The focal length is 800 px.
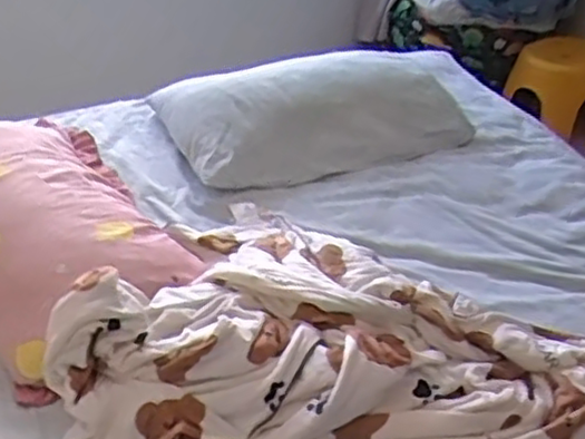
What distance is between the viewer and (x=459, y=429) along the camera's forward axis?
3.651 ft

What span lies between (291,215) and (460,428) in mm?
700

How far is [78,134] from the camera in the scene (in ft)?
6.26

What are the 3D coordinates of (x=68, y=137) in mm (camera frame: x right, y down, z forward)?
(-534, -195, 1875)

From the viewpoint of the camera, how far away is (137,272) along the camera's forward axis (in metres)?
1.33

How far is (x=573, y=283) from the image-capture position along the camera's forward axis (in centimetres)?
151.0

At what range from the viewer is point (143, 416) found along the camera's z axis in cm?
112.6

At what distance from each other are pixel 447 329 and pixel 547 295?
0.30 metres

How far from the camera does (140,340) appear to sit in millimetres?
1199

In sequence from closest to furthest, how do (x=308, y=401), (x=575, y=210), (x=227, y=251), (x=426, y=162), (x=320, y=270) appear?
(x=308, y=401)
(x=320, y=270)
(x=227, y=251)
(x=575, y=210)
(x=426, y=162)

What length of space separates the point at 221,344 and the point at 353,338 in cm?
19.0

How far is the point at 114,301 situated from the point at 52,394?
0.16 meters

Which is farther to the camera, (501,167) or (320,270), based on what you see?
(501,167)

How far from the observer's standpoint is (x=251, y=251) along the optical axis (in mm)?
1423

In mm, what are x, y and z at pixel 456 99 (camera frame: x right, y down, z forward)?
(420, -308, 2068)

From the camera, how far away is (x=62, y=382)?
1132mm

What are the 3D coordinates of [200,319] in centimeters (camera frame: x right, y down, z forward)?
(-14.2, 15.4, 122.0)

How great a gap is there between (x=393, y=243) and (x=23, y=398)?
0.74m

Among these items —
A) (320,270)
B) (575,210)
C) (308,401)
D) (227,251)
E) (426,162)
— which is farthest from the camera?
(426,162)

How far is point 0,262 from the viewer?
1.29 m

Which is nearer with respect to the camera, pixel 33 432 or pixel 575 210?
pixel 33 432

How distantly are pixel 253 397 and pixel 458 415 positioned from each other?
0.946ft

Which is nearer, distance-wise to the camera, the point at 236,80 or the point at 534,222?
the point at 534,222
